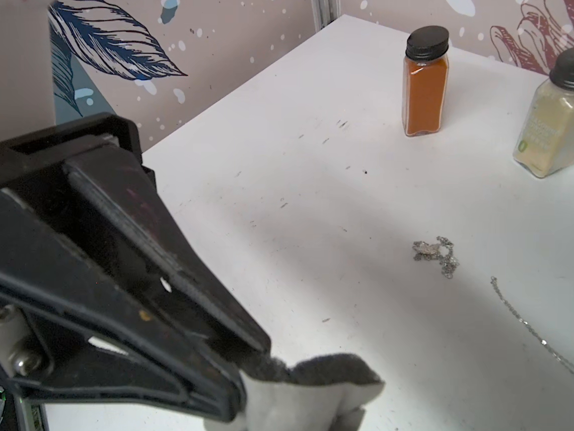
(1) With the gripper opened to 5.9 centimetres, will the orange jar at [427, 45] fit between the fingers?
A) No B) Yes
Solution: B
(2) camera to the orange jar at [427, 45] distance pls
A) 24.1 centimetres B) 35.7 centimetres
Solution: B
